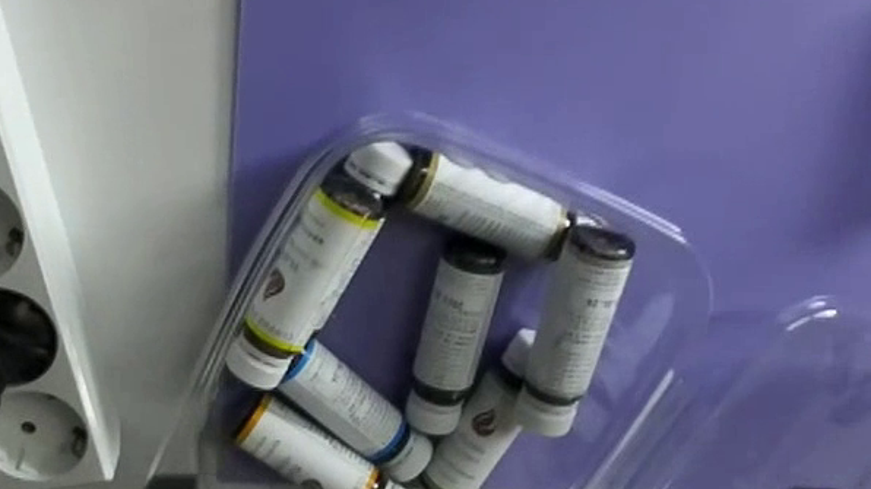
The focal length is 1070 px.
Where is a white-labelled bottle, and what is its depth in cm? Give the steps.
Location: (601, 251)
Edge pixels: (537, 431), (605, 227)
Size in the image = sqrt((605 - 537)^2 + (431 - 227)^2) = 215 px
True size: about 8.0 cm
Depth = focal length * true size / size in the image = 1070 * 8.0 / 215 = 39.8 cm
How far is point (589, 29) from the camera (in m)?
0.371
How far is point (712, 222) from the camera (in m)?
0.410
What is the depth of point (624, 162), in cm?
39.6
